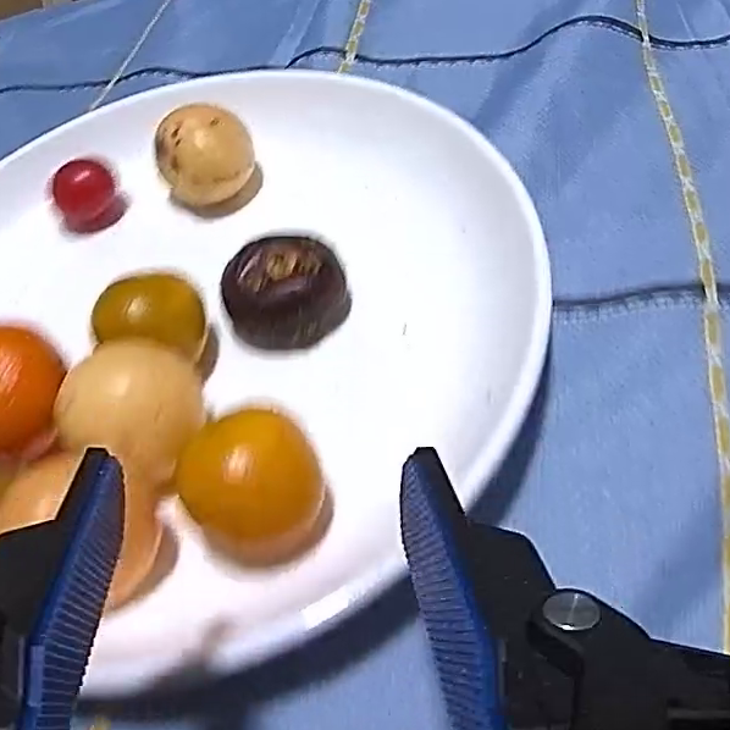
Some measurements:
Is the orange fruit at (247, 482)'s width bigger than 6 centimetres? No
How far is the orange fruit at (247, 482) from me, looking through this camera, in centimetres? 17.2
